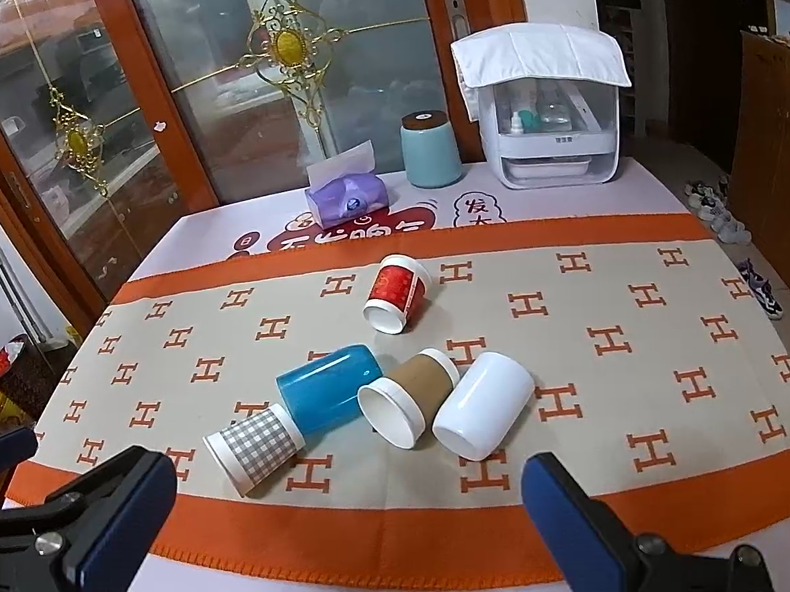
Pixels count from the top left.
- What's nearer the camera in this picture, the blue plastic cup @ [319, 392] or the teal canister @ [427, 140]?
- the blue plastic cup
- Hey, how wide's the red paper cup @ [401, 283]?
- 2.4 in
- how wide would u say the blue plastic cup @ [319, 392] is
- 2.8 in
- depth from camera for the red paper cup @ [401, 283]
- 18.8 in
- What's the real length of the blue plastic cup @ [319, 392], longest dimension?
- 3.9 in
